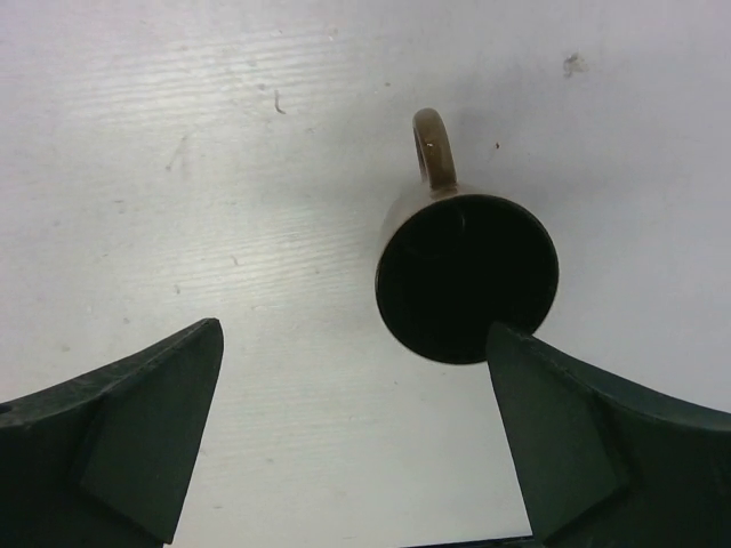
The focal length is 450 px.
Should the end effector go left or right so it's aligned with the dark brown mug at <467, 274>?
right
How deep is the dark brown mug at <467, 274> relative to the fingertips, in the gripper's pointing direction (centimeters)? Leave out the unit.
5.9
